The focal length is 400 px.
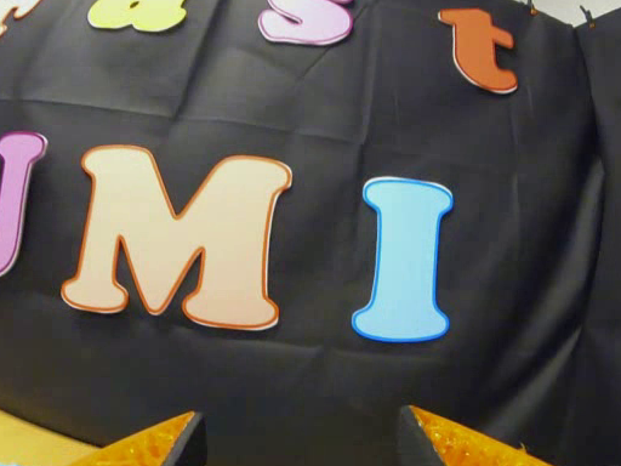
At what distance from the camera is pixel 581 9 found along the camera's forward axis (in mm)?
963

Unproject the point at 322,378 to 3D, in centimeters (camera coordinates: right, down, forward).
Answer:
(1.9, 26.8, 59.2)

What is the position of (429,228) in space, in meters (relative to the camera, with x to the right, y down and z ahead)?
(0.212, -0.009, 0.666)

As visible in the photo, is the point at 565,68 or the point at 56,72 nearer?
the point at 56,72

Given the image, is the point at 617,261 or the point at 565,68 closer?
the point at 617,261

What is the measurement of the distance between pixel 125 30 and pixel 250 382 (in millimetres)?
797

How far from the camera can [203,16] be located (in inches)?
27.18

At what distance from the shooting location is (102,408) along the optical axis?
548mm

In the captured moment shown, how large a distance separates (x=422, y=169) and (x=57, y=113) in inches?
26.87

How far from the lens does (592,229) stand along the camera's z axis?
73.1 centimetres

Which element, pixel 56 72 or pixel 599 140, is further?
pixel 599 140

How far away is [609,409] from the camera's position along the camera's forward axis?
0.532 meters

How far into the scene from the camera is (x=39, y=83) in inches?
21.08

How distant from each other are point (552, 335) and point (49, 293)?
0.955 meters

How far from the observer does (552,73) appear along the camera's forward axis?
0.861m

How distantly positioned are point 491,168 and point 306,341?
0.531m

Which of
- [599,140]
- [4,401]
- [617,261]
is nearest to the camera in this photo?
[4,401]

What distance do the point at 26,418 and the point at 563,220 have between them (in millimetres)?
1233

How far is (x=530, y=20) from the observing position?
3.088 ft

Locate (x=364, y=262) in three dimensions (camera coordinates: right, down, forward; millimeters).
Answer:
(90, 56, 638)

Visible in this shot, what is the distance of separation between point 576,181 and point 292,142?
67.1 cm

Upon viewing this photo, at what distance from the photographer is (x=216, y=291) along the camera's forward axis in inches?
23.08

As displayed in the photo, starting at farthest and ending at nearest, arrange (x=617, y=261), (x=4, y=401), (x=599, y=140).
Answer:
(x=599, y=140), (x=617, y=261), (x=4, y=401)
